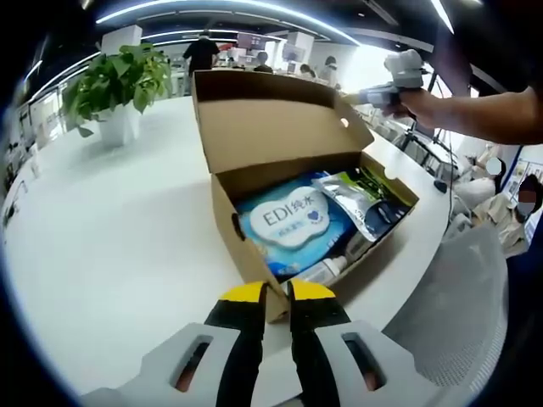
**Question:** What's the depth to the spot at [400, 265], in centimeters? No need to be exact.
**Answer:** 24 centimeters, roughly.

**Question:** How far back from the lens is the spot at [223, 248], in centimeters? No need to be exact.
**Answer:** Looks like 22 centimeters.

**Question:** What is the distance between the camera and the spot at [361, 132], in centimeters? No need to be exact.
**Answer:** The spot at [361, 132] sits about 33 centimeters away.

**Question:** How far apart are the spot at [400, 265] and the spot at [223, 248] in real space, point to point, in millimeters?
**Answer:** 289 millimeters or so.

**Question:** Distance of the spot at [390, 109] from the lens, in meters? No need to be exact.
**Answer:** 0.28 meters.

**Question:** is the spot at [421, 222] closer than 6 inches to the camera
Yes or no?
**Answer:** No

